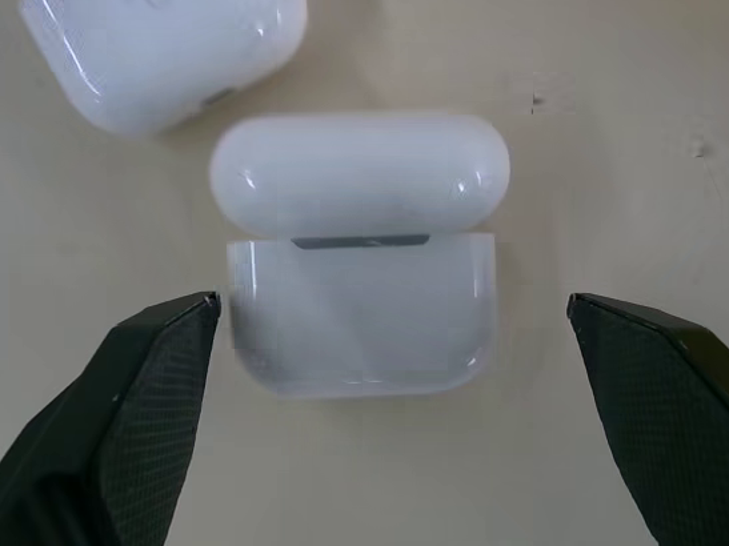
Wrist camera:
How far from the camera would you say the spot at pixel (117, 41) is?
About 0.091 m.
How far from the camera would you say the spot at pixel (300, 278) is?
About 0.091 m.
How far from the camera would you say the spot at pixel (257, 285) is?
About 0.092 m.
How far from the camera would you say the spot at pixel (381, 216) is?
About 0.082 m.
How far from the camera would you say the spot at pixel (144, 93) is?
About 0.093 m.
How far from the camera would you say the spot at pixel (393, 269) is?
About 0.090 m.
